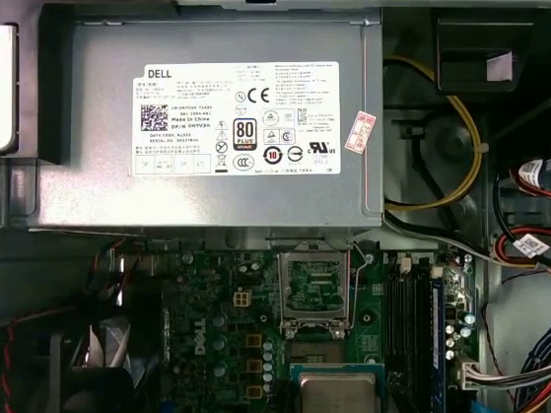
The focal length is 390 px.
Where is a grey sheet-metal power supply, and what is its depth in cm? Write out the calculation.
Location: (211, 118)
Edges: (67, 119), (381, 119)
Size in pixels = 381 - 67 = 314 px
Actual size ≈ 11.8 cm
Depth = focal length * actual size / size in pixels = 390 * 11.8 / 314 = 14.7 cm
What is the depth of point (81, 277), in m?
0.202
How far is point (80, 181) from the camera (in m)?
0.144
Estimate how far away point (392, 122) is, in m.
0.299
